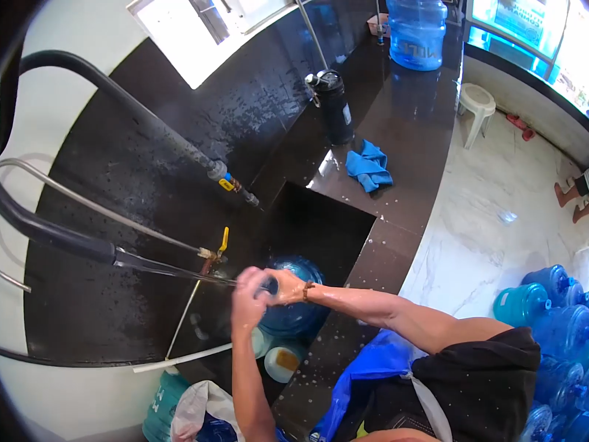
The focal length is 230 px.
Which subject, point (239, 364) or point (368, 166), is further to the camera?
point (368, 166)

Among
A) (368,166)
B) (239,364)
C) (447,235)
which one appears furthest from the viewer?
(447,235)

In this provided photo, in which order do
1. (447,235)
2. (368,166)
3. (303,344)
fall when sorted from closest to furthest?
(368,166), (303,344), (447,235)

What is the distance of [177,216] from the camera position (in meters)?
0.590

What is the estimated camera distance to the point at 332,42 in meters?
0.815

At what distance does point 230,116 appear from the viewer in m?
0.587

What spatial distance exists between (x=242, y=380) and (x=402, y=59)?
1318mm

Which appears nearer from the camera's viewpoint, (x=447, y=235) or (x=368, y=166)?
(x=368, y=166)

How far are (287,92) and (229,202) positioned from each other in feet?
1.467

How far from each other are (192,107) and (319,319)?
654mm

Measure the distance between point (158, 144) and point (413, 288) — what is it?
57.89 inches

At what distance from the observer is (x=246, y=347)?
417mm

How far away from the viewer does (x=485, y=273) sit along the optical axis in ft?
3.540

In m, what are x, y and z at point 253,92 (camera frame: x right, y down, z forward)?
(-0.133, -0.396, 0.614)

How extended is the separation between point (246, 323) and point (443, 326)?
1.216ft

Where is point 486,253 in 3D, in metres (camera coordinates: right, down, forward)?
(1.296, 0.216, 1.115)

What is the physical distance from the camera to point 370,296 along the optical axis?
427 mm

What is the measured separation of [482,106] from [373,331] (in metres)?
1.628

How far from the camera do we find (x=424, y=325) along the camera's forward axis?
267mm

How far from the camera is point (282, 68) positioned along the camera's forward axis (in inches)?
25.84

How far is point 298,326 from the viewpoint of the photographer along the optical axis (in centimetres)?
62.1

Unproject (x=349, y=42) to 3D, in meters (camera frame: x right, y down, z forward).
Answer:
(0.265, -0.941, 0.888)
